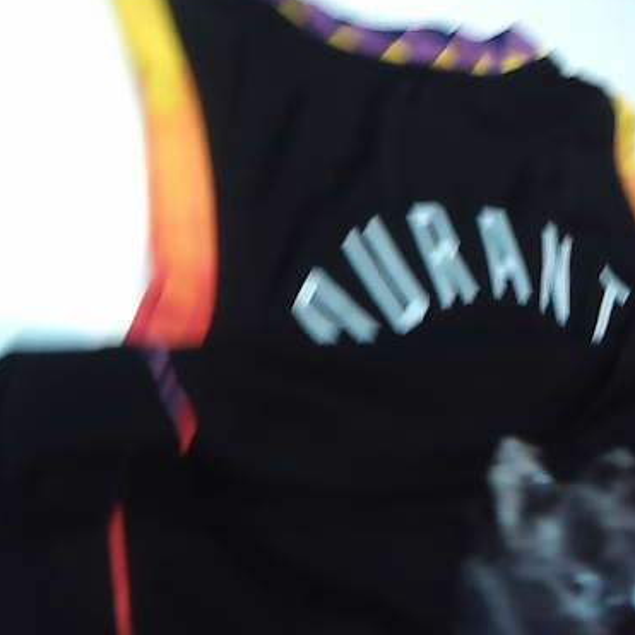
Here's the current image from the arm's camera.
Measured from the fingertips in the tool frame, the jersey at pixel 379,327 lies 54 millimetres right, 95 millimetres down and 172 millimetres forward.
